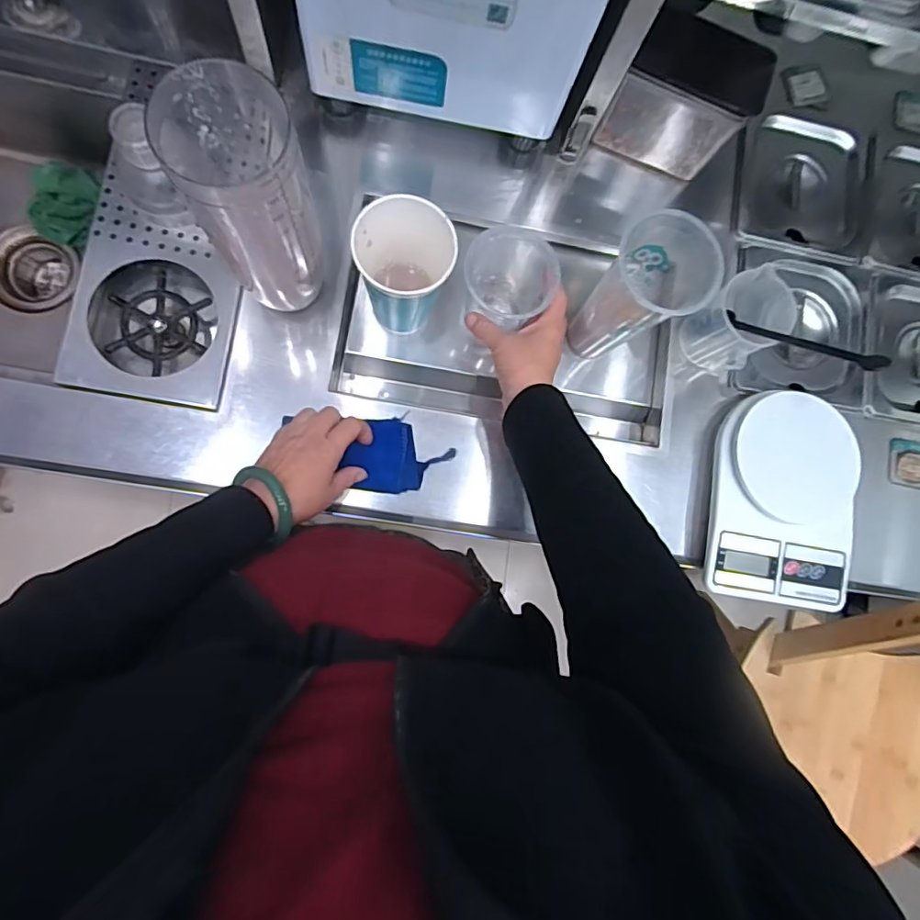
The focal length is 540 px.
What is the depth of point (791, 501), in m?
0.542
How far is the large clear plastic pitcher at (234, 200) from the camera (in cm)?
43.2
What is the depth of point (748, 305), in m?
0.508
